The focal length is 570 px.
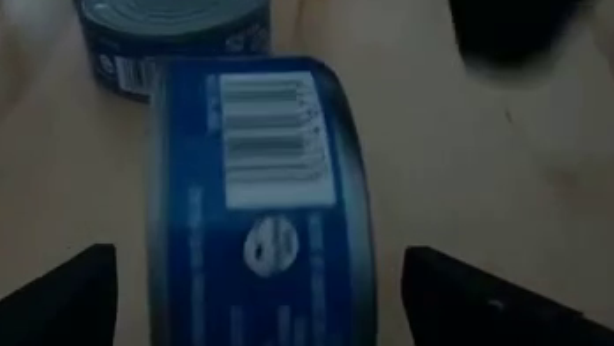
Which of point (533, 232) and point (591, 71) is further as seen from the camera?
point (591, 71)

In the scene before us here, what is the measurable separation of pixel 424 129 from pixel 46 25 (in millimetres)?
188

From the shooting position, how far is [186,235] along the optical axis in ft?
0.265

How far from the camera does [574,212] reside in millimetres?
199

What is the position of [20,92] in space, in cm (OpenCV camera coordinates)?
(-12.2, -3.5, 22.9)

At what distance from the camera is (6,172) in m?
0.195

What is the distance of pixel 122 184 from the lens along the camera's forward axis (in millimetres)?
194

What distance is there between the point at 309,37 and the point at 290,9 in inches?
1.13

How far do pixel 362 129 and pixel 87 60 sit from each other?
12.8 centimetres

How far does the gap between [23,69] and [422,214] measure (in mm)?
181

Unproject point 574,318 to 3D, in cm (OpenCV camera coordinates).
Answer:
(3.5, 2.0, 8.3)

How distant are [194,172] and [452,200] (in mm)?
131

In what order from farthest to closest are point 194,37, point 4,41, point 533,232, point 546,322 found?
point 4,41 → point 194,37 → point 533,232 → point 546,322

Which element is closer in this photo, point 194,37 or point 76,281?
point 76,281

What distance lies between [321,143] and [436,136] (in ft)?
0.453

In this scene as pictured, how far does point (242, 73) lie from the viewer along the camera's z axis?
4.02 inches

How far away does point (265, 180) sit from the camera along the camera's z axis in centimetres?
8.6

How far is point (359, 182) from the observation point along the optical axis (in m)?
0.092

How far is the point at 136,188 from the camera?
0.194 m

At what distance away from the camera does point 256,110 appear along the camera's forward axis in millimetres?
95

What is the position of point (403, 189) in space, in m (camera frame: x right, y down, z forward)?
(0.032, 0.006, 0.202)

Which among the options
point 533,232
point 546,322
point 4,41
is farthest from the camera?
point 4,41
